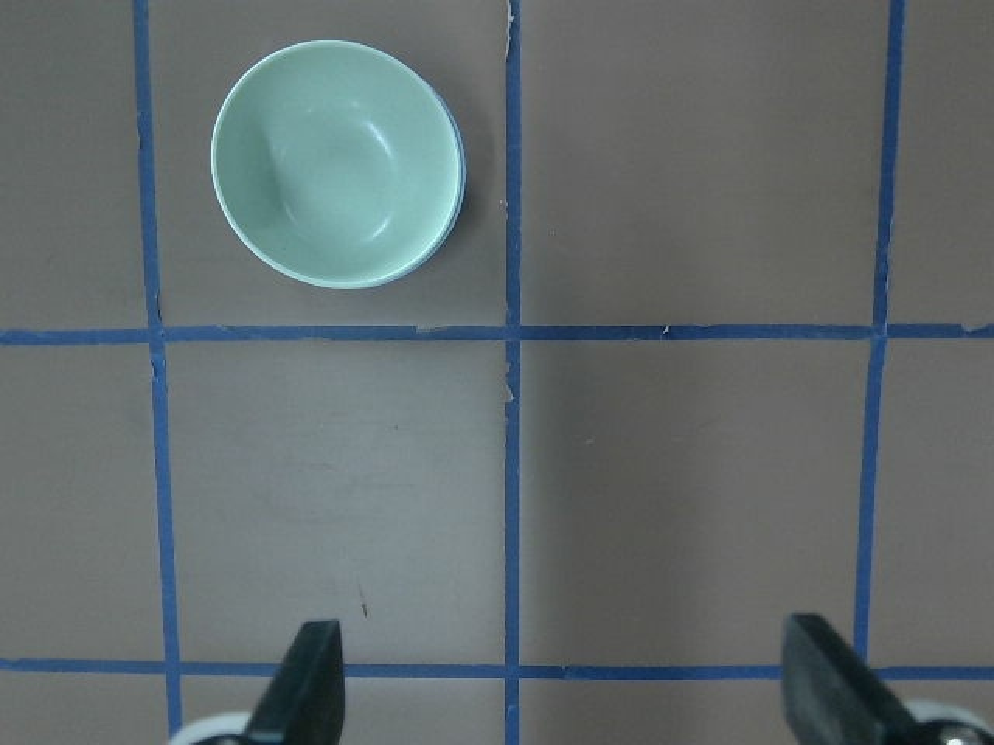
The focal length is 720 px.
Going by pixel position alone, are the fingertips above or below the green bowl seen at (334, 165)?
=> below
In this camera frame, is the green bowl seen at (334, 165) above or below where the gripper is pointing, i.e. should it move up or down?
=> up
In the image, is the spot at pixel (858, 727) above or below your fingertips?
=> below
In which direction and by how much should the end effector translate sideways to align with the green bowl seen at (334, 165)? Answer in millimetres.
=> 122 to the left
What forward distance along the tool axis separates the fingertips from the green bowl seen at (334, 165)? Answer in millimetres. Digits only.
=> 320
